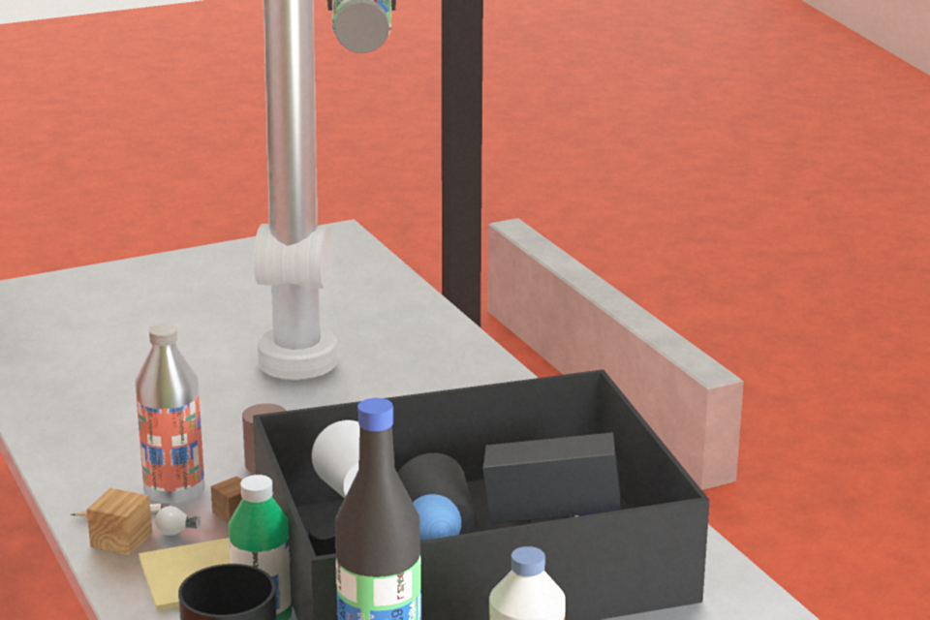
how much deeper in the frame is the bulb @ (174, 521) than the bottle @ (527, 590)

About 0.30 metres

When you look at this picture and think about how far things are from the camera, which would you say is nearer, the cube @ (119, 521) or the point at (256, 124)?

The cube @ (119, 521)

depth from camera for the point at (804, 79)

About 5.53 metres

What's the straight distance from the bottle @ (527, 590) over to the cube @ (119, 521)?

About 0.50 metres

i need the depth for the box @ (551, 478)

About 1.86 metres

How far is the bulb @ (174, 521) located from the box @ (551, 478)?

About 0.41 metres

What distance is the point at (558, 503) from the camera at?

About 1.86 metres

